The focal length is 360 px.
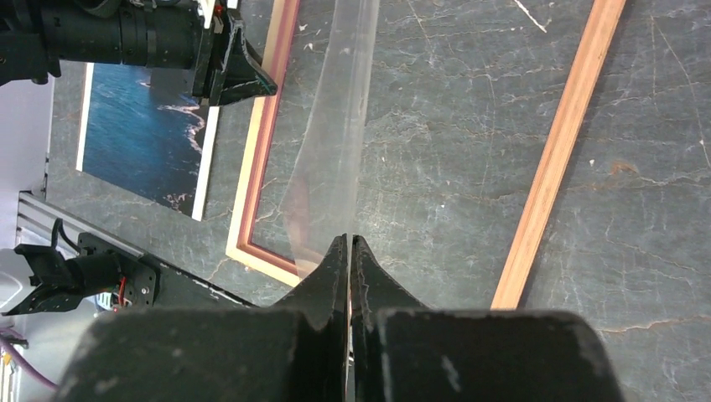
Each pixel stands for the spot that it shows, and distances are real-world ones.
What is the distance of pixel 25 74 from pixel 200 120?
0.760ft

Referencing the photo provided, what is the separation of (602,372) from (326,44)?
42.7 cm

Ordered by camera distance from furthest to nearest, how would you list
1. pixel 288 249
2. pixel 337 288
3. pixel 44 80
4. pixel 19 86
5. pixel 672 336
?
pixel 19 86 → pixel 288 249 → pixel 672 336 → pixel 44 80 → pixel 337 288

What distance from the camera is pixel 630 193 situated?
30.0cm

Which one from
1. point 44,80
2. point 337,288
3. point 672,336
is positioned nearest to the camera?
point 337,288

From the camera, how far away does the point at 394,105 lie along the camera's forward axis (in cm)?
37.9

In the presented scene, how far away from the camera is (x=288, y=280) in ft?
1.46

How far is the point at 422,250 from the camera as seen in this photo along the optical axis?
376mm

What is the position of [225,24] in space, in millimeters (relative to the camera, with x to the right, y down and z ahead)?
(-113, -156, 315)

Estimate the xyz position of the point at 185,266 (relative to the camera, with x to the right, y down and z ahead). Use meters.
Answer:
(-0.244, 0.094, 0.524)

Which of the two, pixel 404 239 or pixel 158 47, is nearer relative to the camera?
pixel 158 47

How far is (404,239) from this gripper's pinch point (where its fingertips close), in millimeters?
242

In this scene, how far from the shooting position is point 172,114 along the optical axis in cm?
51.1

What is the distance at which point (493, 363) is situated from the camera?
3.1 centimetres

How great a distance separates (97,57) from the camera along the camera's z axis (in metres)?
0.29

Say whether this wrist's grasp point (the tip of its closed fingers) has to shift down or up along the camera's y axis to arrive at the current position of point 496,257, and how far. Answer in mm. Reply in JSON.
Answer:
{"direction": "down", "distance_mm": 36}

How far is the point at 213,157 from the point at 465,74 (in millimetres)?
334

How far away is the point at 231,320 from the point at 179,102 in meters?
0.55

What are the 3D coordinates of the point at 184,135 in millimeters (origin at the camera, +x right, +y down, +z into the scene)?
(-235, -93, 503)

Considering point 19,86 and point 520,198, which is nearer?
point 520,198

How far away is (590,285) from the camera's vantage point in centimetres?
31.6

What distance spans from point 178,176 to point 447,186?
375 millimetres

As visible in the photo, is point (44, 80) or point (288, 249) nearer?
point (44, 80)

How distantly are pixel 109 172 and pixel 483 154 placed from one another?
22.27 inches

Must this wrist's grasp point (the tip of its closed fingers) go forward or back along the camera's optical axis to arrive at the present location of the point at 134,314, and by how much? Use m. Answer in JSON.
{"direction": "back", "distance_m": 0.116}

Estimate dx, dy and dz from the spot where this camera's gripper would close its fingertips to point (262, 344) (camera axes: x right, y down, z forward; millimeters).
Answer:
(-6, -4, -118)

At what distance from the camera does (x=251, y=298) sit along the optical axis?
1.562 feet
